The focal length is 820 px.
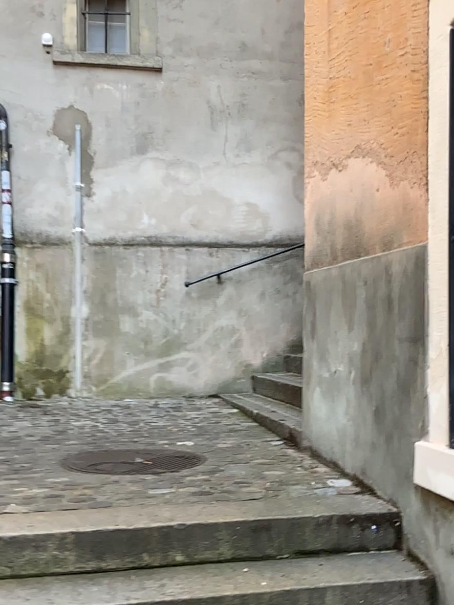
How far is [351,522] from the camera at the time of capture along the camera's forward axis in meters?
3.10

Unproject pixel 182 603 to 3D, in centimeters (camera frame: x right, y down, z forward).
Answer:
(-14, 98, 266)

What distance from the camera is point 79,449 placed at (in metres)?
4.20

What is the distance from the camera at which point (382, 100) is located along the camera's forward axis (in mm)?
3286

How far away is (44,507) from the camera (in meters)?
3.13

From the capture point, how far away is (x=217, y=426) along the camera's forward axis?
4880mm

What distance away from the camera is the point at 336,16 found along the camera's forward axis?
3.90 m

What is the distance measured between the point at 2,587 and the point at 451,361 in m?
1.67

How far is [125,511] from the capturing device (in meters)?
3.07

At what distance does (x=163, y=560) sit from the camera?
2.90 m

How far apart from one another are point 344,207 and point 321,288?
0.49 m

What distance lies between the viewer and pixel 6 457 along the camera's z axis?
4.04m

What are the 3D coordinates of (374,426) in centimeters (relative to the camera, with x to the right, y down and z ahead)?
(60, 51, 329)

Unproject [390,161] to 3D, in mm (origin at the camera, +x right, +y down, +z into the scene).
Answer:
(638, -549, 3184)
